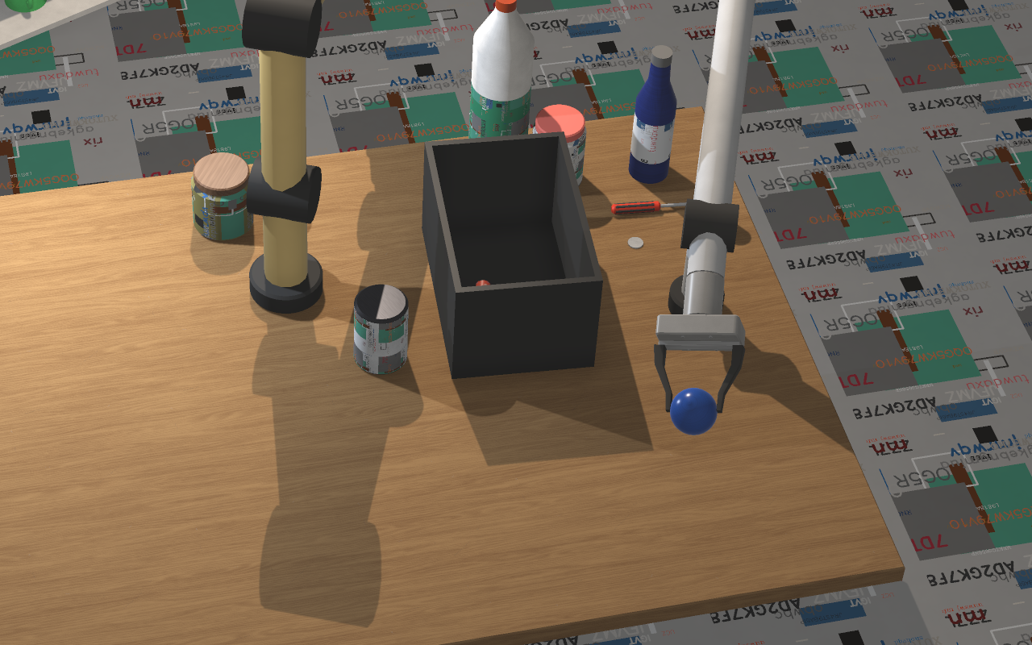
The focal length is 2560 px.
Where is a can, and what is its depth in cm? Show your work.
Pixel: (380, 329)
Edge pixels: (381, 285), (381, 374)
Span in pixels = 374 - 285 = 89 px
Real span ≈ 12.5 cm
Distance = focal length * real span / span in pixels = 2560 * 12.5 / 89 = 359.6 cm
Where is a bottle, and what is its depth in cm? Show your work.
Pixel: (501, 74)
Edge pixels: (471, 68), (531, 71)
Span in pixels = sqrt((531 - 471)^2 + (71 - 68)^2) = 60 px
Real span ≈ 8.6 cm
Distance = focal length * real span / span in pixels = 2560 * 8.6 / 60 = 366.9 cm
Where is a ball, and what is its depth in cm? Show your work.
Pixel: (693, 411)
Edge pixels: (677, 428), (709, 395)
Span in pixels = sqrt((709 - 677)^2 + (428 - 395)^2) = 46 px
Real span ≈ 5.5 cm
Distance = focal length * real span / span in pixels = 2560 * 5.5 / 46 = 306.1 cm
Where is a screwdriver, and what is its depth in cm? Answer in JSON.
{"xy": [640, 207], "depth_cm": 377.0}
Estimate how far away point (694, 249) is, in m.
3.126
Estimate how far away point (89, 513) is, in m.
3.336
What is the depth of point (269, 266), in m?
3.573
